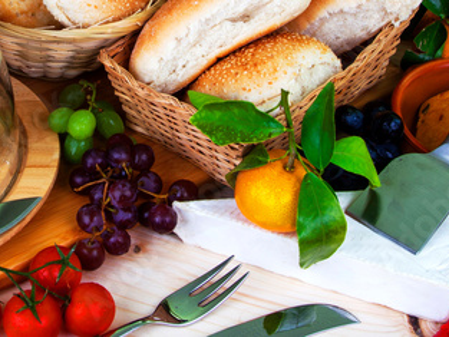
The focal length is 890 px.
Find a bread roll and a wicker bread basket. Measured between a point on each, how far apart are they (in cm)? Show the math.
Bread roll: at (270, 70), depth: about 64.1 cm
Wicker bread basket: at (177, 112), depth: about 63.4 cm
Offset across the image: about 7.4 cm
Depth offset = 64.1 - 63.4 = 0.7 cm
Total distance = sqrt(offset across the image^2 + depth offset^2) = sqrt(7.4^2 + 0.7^2) = 7.4 cm
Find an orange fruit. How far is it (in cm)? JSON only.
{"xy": [270, 194], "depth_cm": 57.9}
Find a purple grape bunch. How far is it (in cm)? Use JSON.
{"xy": [122, 198], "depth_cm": 61.9}
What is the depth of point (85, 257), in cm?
60.5
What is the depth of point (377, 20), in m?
0.69
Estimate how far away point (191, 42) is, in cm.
65.4
